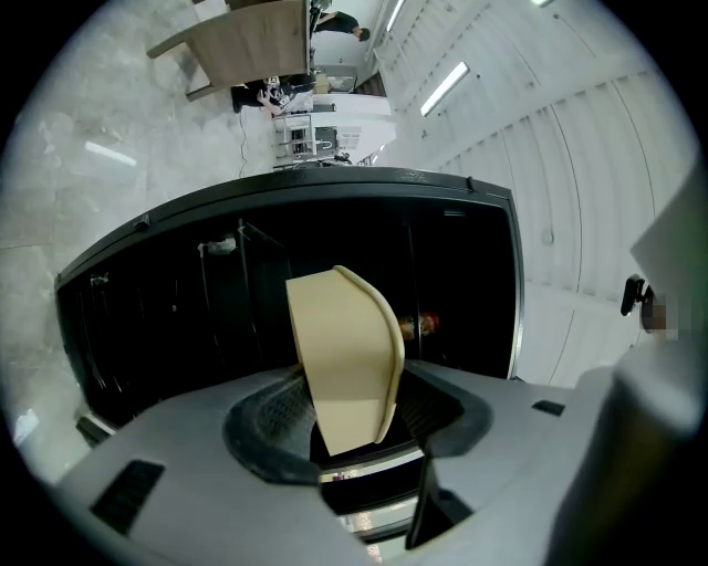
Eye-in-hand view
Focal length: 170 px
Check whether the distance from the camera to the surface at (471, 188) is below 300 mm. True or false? True
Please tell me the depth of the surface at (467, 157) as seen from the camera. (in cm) ~171.1 cm
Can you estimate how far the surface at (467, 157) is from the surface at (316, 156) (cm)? ~248.5 cm
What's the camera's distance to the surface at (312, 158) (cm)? ~267.4 cm
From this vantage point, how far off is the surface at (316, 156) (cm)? ~263.5 cm
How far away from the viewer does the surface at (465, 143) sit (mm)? ~1624 mm
